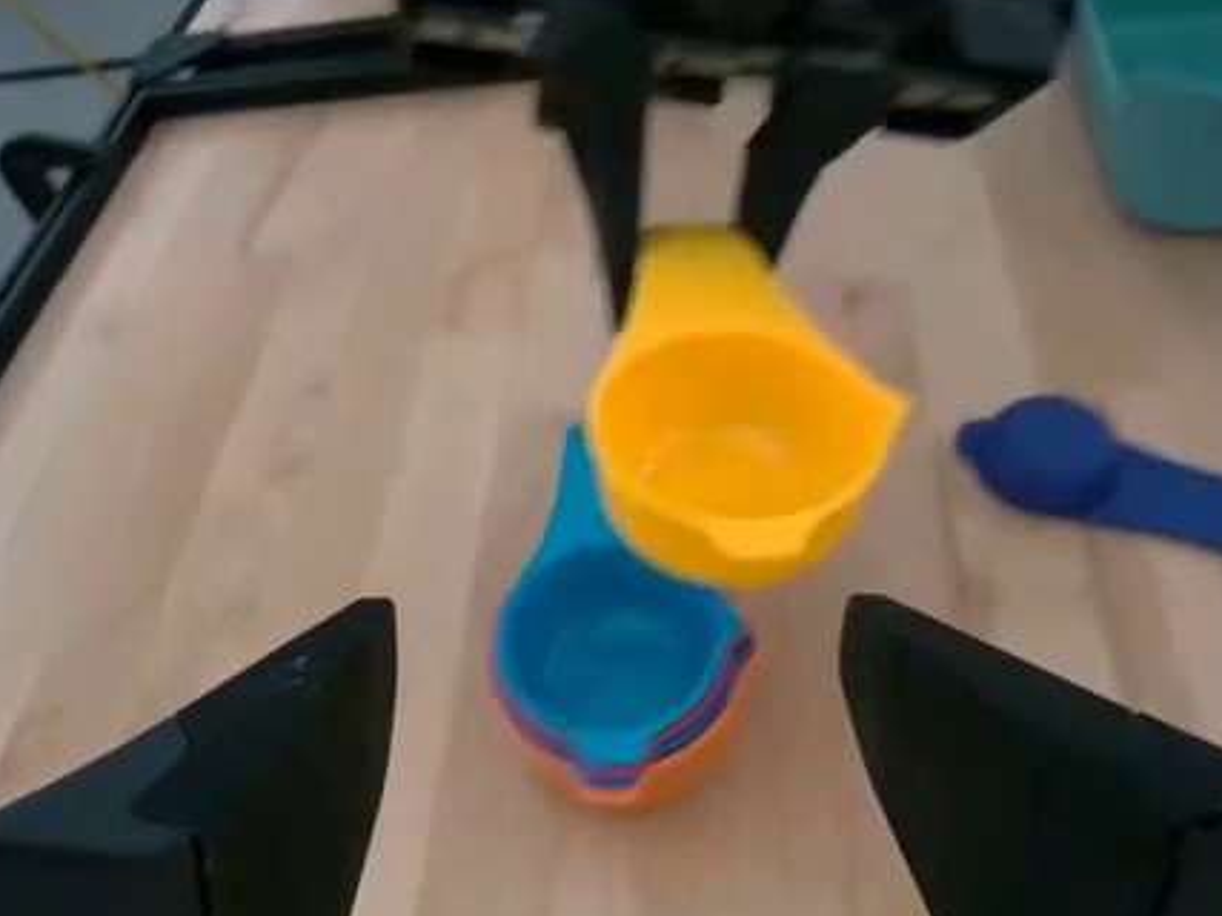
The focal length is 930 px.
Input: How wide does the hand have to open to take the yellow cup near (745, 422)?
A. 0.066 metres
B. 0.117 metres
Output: A.
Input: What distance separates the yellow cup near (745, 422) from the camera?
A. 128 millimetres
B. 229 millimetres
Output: B.
